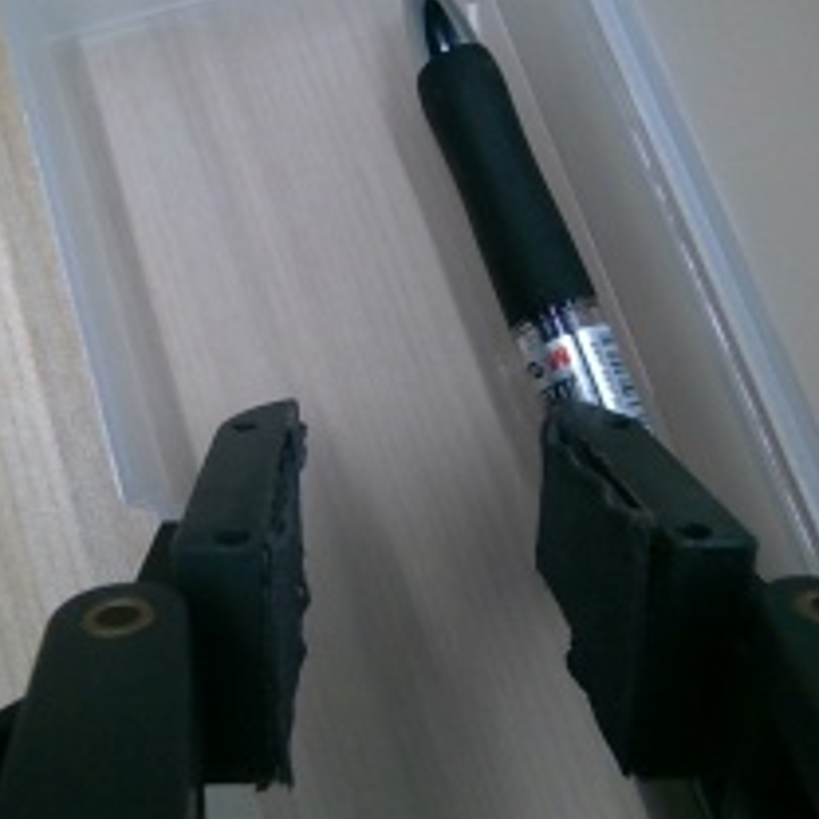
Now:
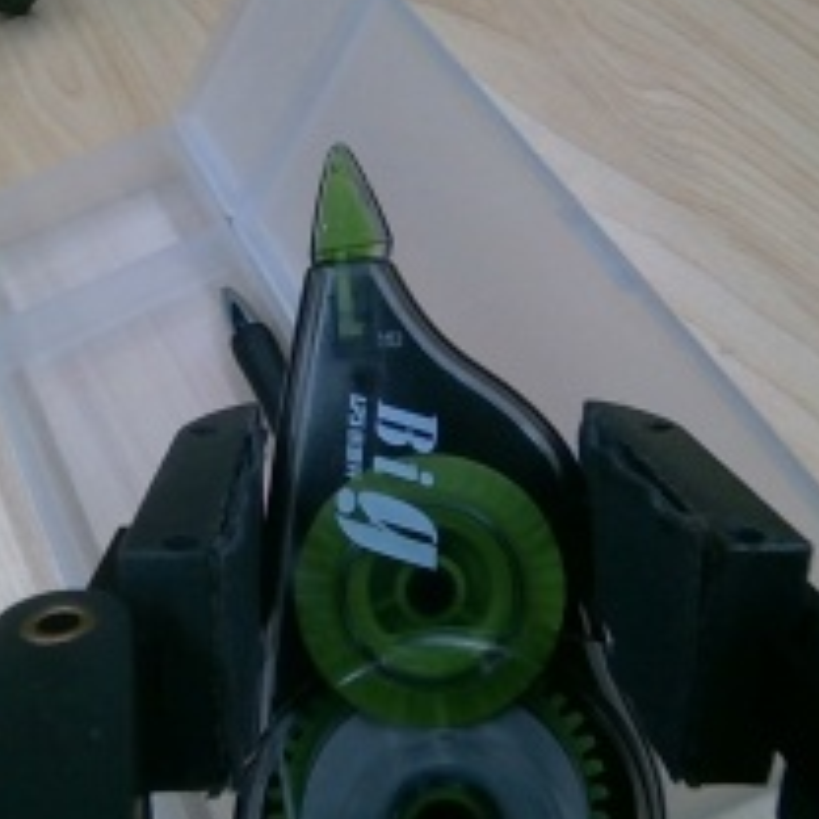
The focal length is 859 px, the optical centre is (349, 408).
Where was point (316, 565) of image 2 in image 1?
moved
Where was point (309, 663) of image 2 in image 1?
moved
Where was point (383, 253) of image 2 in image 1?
moved
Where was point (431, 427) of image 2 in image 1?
moved
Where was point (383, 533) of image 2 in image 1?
out of view
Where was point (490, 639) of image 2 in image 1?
out of view
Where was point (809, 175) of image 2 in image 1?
out of view
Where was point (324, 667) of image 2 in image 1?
moved
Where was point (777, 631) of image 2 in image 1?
on the gripper
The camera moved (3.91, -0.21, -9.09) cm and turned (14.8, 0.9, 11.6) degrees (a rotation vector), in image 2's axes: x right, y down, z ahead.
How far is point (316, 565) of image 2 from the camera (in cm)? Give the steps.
Same point in image 1: it moved, so can't triangulate
Depth by eye ≈ 8.7 cm
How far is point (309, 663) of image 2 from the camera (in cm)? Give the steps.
Same point in image 1: it moved, so can't triangulate
Depth by eye ≈ 8.6 cm
